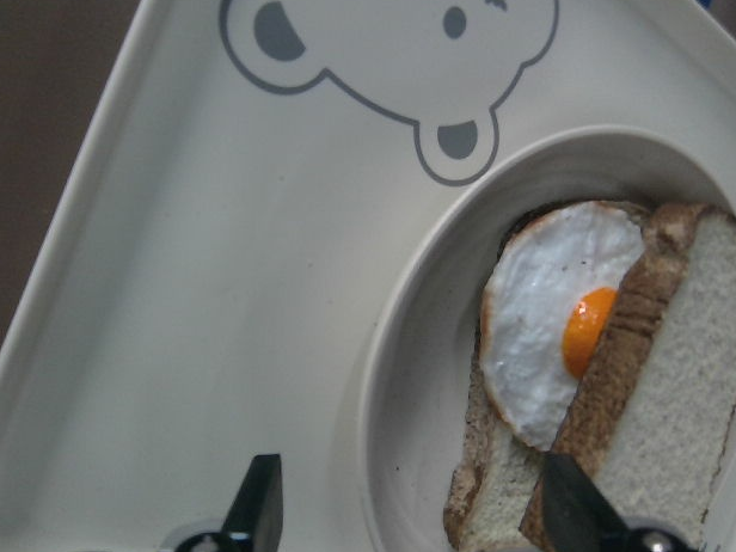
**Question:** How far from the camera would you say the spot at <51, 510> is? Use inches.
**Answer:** about 7.4 inches

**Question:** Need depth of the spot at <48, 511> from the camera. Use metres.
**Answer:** about 0.187 metres

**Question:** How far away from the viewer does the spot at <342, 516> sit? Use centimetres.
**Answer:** about 23.3 centimetres

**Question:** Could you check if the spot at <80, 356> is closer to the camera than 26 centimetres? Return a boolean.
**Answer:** true

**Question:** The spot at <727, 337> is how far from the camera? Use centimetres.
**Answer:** about 22.7 centimetres

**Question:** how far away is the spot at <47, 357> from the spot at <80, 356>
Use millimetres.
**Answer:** about 10 millimetres

